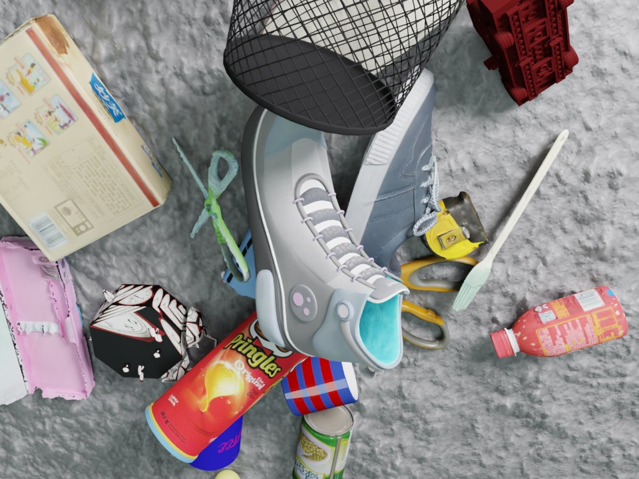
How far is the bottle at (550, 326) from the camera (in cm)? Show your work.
Edge pixels: (493, 345), (622, 307)
Physical span parallel to the image plane ≈ 15.2 cm
Span in pixels = √((622 − 493)² + (345 − 307)²) = 134 px
Focal length ≈ 610 px
Distance from the camera = focal length × physical span / span in pixels = 610 × 15.2 / 134 = 69.2 cm
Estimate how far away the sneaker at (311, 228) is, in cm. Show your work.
Edge pixels: (257, 108), (395, 365)
Physical span parallel to the image plane ≈ 26.3 cm
Span in pixels = √((395 − 257)² + (365 − 108)²) = 292 px
Distance from the camera = focal length × physical span / span in pixels = 610 × 26.3 / 292 = 54.9 cm
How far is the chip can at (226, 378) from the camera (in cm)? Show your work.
Edge pixels: (160, 443), (272, 342)
Physical span parallel to the image plane ≈ 17.0 cm
Span in pixels = √((272 − 160)² + (443 − 342)²) = 151 px
Distance from the camera = focal length × physical span / span in pixels = 610 × 17.0 / 151 = 68.7 cm
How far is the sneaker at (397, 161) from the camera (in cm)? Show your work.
Edge pixels: (434, 77), (375, 261)
Physical span parallel to the image plane ≈ 19.1 cm
Span in pixels = √((434 − 375)² + (261 − 77)²) = 193 px
Distance from the camera = focal length × physical span / span in pixels = 610 × 19.1 / 193 = 60.4 cm
